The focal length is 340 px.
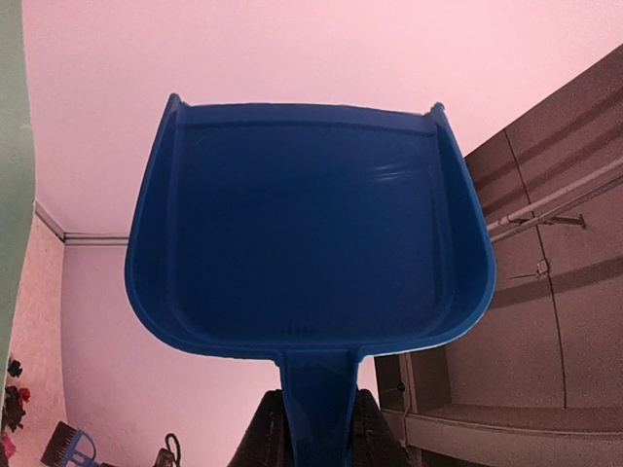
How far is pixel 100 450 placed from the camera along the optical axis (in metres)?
0.681

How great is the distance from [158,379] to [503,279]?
2.933m

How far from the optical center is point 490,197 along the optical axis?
113.76 inches

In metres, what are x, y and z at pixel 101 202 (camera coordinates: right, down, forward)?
(-0.479, -0.071, 0.680)

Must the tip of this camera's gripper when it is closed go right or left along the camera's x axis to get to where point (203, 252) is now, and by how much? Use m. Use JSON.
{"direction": "left", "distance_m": 0.040}

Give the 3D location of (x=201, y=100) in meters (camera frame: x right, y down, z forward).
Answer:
(-0.156, -0.187, 0.441)

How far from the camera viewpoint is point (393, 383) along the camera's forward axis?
352.1 centimetres

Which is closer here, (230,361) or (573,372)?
(230,361)

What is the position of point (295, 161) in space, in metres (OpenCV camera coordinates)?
(-0.007, -0.029, 0.135)

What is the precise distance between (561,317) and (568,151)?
131.5 centimetres

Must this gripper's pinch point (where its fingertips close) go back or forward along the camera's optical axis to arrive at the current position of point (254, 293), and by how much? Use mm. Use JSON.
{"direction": "forward", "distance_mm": 19}

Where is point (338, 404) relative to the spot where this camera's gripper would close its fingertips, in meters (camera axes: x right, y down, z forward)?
(0.005, -0.009, -0.017)

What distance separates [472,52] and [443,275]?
42.7cm

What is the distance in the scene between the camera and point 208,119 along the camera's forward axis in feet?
0.456

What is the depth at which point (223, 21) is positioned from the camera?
0.319 metres

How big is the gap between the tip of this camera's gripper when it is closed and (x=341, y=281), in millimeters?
43

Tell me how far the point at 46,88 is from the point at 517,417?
324.0 centimetres

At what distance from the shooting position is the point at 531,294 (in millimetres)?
2475

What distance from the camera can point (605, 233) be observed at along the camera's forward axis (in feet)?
6.100

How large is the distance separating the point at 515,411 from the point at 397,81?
3.094m

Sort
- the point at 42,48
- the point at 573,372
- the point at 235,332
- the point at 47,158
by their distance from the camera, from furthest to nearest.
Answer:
the point at 573,372
the point at 47,158
the point at 42,48
the point at 235,332

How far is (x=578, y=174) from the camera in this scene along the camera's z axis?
2.054 m

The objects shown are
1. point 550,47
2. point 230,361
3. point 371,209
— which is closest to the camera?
point 371,209

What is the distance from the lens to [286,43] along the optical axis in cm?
36.7

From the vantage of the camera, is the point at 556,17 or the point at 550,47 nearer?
the point at 556,17

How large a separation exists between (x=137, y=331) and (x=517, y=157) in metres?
3.059

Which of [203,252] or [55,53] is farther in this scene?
[55,53]
